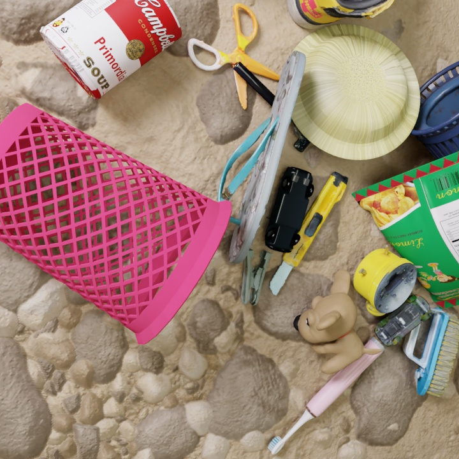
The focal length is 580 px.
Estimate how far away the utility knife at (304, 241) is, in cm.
80.2
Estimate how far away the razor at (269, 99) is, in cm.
74.0
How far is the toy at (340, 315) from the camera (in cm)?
80.4
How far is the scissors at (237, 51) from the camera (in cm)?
71.7
